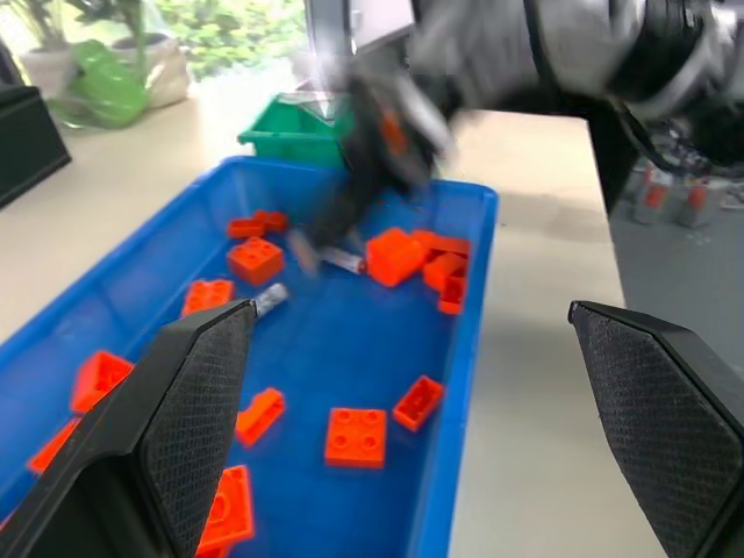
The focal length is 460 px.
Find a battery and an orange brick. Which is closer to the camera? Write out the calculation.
Battery: pixel (274, 295), depth ≈ 30.8 cm
Orange brick: pixel (357, 430), depth ≈ 23.5 cm
Depths: 23.5 < 30.8
Closer: orange brick
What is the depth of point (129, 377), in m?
0.067
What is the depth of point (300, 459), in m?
0.232
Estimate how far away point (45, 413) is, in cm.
23.5
